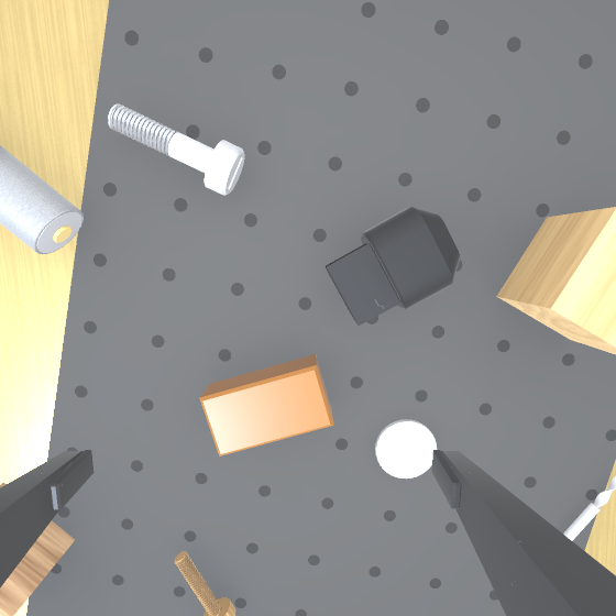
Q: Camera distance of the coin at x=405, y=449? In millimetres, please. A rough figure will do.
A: 142
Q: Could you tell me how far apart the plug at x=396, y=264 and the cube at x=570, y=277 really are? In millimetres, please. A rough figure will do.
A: 45
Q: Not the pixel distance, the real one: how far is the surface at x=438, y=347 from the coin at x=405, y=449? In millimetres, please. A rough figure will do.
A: 38
